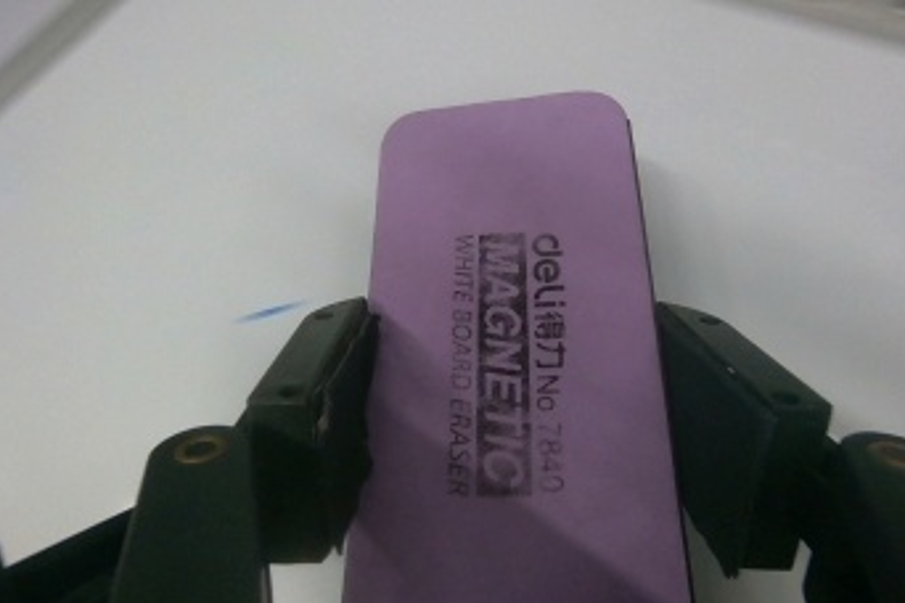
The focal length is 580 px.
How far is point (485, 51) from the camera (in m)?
0.164
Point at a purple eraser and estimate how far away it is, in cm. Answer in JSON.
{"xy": [517, 538], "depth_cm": 7.5}
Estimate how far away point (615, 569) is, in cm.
7.2
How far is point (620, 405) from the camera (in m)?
0.079
